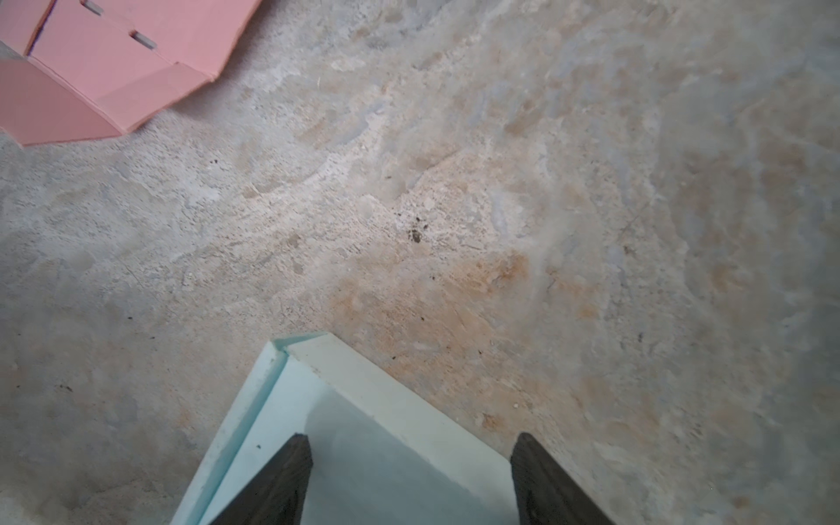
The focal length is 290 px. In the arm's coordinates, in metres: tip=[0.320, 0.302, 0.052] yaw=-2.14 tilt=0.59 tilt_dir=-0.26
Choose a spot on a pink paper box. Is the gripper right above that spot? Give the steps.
Pink paper box: at (118, 57)
Where the gripper would land: (418, 410)
Gap right in the image ≈ -0.170 m
Gap up in the image ≈ 0.177 m
Image right, in the arm's axes = (cos(yaw), sin(yaw)) = (cos(-2.14), sin(-2.14)) = (-0.539, -0.842)
Image up, in the arm's axes = (-sin(yaw), cos(yaw)) = (0.842, -0.539)
Move = gap right * image right + gap up * image up = -0.170 * (-0.539, -0.842) + 0.177 * (0.842, -0.539) = (0.241, 0.048) m
Goal = tip + move = (0.320, 0.302) + (0.241, 0.048) = (0.561, 0.350) m
Distance to move = sqrt(0.241^2 + 0.048^2) = 0.246 m
Lined up (within 0.02 m)? 0.246 >= 0.02, so no
